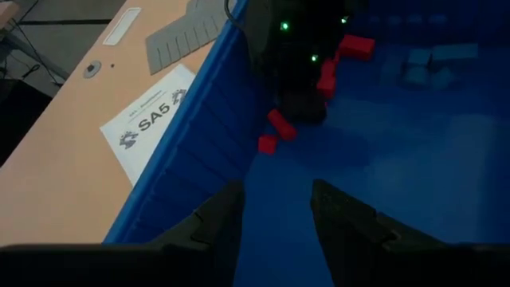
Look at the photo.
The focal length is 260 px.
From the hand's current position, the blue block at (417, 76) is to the right.
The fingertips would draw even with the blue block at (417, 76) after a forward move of 34.8 centimeters.
